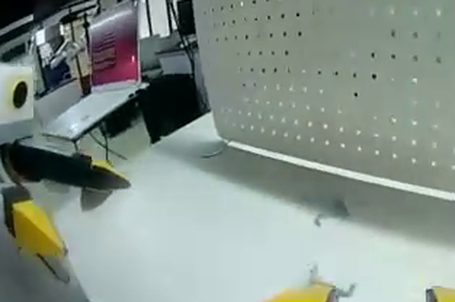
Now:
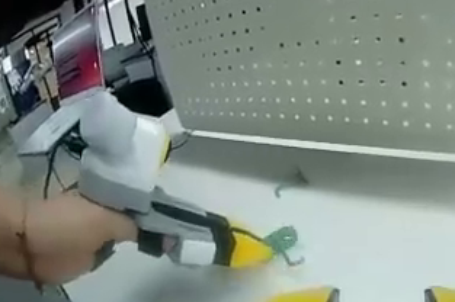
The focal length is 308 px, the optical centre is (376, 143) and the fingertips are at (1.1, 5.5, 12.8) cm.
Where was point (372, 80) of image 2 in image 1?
[414, 117]
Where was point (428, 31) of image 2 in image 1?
out of view
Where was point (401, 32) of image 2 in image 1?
[452, 74]
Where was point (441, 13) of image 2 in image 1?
out of view
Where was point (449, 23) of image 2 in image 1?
out of view
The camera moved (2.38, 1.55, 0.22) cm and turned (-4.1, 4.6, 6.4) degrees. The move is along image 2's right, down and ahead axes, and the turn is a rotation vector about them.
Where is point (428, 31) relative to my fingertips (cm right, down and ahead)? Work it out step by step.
Match in image 1: out of view, so can't triangulate
Depth by eye ≈ 30.0 cm
Right of the camera ≈ 5.3 cm
Down from the camera ≈ -11.6 cm
Offset = (right, down, depth) - fingertips = (5.3, -11.6, 30.0) - (1.1, 5.5, 12.8) = (4.2, -17.1, 17.2) cm
Between the fingers? no
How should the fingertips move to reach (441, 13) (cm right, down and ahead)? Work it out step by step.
Match in image 1: out of view, so can't triangulate
Depth by eye ≈ 28.6 cm
Right of the camera ≈ 6.5 cm
Down from the camera ≈ -13.1 cm
Offset = (right, down, depth) - fingertips = (6.5, -13.1, 28.6) - (1.1, 5.5, 12.8) = (5.4, -18.6, 15.8) cm
Between the fingers? no
